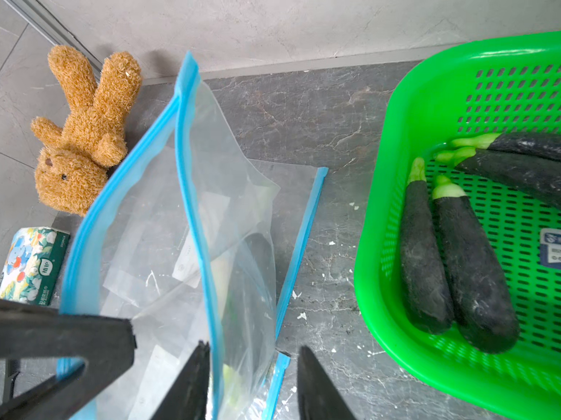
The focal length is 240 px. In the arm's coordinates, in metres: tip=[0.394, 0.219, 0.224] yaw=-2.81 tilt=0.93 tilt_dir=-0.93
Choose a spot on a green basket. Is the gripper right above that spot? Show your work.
Green basket: at (533, 82)
Going straight down, the gripper lands at: (325, 340)
Error right in the image ≈ 0.206 m
Error up in the image ≈ 0.197 m
Image right, in the arm's axes = (cos(yaw), sin(yaw)) = (cos(-2.81), sin(-2.81)) = (-0.946, -0.326)
Image up, in the arm's axes = (-sin(yaw), cos(yaw)) = (0.326, -0.946)
Move = error right × image right + error up × image up = 0.206 × (-0.946, -0.326) + 0.197 × (0.326, -0.946) = (-0.131, -0.254) m
Target = tip + move = (0.394, 0.219) + (-0.131, -0.254) = (0.263, -0.035) m
Distance to move = √((-0.131)² + (-0.254)²) = 0.286 m
Lined up (within 0.02 m)? 0.286 ≥ 0.02, so no
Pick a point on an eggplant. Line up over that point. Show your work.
Eggplant: at (484, 313)
Going straight down, the gripper lands at: (325, 340)
Error right in the image ≈ 0.135 m
Error up in the image ≈ 0.022 m
Image right, in the arm's axes = (cos(yaw), sin(yaw)) = (cos(-2.81), sin(-2.81)) = (-0.946, -0.326)
Image up, in the arm's axes = (-sin(yaw), cos(yaw)) = (0.326, -0.946)
Move = error right × image right + error up × image up = 0.135 × (-0.946, -0.326) + 0.022 × (0.326, -0.946) = (-0.121, -0.065) m
Target = tip + move = (0.394, 0.219) + (-0.121, -0.065) = (0.273, 0.154) m
Distance to move = √((-0.121)² + (-0.065)²) = 0.137 m
Lined up already (within 0.02 m)? 0.137 ≥ 0.02, so no
